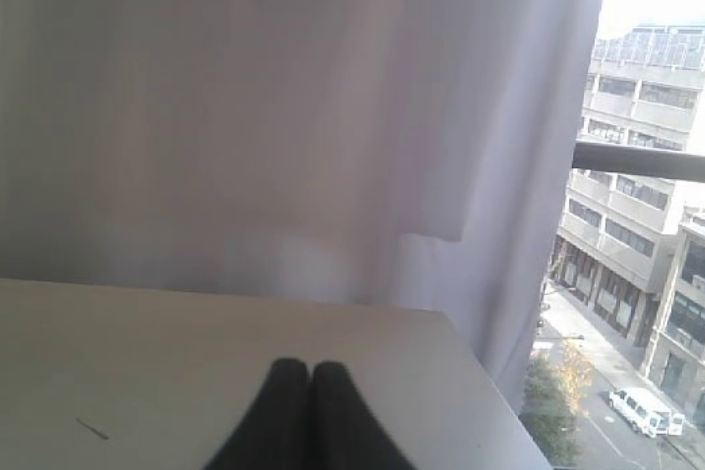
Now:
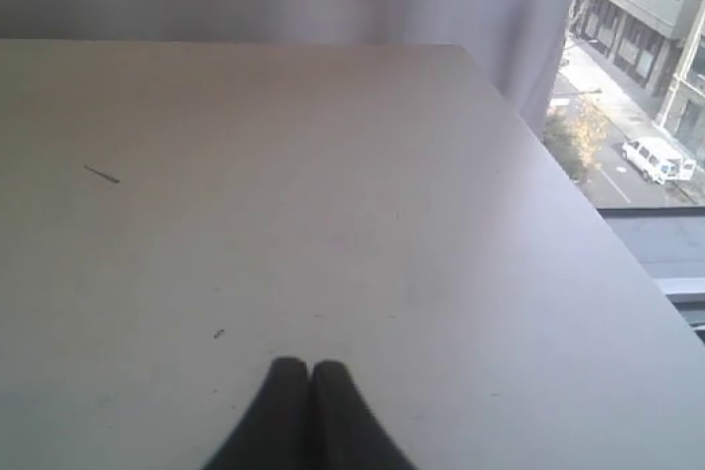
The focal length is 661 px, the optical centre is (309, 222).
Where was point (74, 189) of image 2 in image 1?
[66, 447]
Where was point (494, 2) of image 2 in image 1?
[472, 272]
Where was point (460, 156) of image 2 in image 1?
[441, 430]
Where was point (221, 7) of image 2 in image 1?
[225, 262]
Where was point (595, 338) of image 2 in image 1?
out of view
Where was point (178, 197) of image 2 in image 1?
[165, 461]
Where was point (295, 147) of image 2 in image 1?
hidden
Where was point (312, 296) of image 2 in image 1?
out of view
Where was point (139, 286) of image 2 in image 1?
out of view
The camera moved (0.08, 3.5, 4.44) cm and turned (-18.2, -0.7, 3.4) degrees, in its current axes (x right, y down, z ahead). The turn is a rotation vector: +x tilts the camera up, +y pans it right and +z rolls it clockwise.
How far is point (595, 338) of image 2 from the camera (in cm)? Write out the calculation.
In image 1: out of view, so can't triangulate
Estimated depth ≈ 35.1 cm
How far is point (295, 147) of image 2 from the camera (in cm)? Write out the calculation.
In image 1: hidden, so can't triangulate
Estimated depth ≈ 51.0 cm
